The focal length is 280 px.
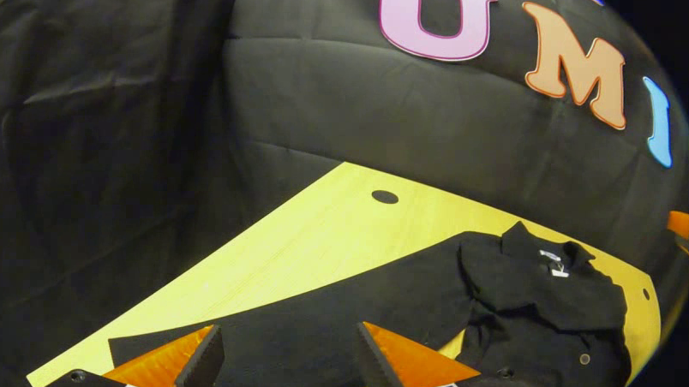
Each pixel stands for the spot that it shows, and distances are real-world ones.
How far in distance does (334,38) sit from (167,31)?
409 mm

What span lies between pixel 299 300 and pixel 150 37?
656 millimetres

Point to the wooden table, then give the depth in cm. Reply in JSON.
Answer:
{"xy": [308, 246], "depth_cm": 32.2}

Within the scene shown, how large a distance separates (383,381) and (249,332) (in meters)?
0.150

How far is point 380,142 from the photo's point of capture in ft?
2.130

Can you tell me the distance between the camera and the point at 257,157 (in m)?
0.738

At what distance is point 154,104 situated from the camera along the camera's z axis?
459 mm

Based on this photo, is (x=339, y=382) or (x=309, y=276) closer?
(x=339, y=382)

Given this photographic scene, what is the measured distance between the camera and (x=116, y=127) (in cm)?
37.5

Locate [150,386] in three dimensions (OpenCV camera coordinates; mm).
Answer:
(-63, 77, 52)

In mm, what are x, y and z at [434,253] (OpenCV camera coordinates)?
(128, 91, 356)

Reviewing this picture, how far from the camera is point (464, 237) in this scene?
0.411 metres

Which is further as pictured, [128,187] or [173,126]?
[173,126]

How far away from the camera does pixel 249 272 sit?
25.8cm

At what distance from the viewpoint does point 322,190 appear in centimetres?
48.6

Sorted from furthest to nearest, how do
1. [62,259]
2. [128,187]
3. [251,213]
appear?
1. [251,213]
2. [128,187]
3. [62,259]

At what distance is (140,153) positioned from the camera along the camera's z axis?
45.0 centimetres

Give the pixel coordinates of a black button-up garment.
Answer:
[539, 305]

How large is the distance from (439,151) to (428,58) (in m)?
0.255
